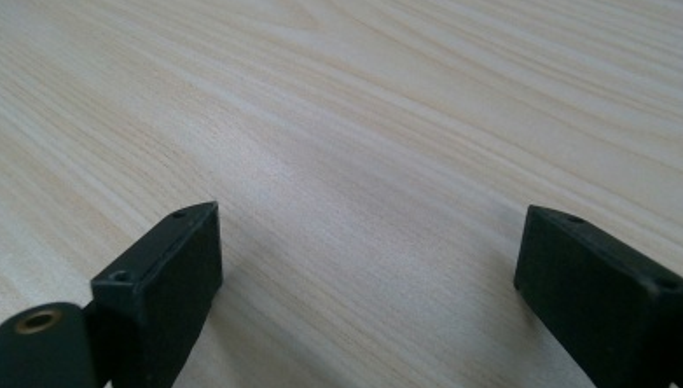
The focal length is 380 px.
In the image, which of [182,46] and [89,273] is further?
[182,46]

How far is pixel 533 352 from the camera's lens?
0.096 meters

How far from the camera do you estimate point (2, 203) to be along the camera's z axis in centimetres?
11.2

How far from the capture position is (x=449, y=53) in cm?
14.8

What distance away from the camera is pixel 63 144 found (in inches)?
4.84

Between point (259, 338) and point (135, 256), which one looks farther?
point (259, 338)

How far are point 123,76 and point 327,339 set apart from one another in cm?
12.0

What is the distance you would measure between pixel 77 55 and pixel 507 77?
16.4 cm

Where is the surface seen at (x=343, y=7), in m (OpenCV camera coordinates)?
(0.001, -0.078, 0.160)

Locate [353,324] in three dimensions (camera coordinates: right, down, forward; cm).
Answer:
(0.3, 3.4, 9.8)

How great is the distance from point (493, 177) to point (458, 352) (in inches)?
2.16

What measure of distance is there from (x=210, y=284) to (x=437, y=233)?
64 mm

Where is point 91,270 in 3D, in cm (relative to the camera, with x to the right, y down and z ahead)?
(-6.9, 2.1, 10.3)

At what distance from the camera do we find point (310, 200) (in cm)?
11.5

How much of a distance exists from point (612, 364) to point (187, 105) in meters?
0.134

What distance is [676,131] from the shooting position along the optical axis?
131 mm

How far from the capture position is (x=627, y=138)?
129 mm

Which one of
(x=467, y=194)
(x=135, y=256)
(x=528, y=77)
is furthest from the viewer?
(x=528, y=77)

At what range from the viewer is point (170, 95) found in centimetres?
13.4

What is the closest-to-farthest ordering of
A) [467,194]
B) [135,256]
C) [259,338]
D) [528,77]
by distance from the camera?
[135,256] < [259,338] < [467,194] < [528,77]

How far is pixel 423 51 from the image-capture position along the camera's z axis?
0.485 ft

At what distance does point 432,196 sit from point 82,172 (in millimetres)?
110

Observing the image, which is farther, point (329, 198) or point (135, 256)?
point (329, 198)
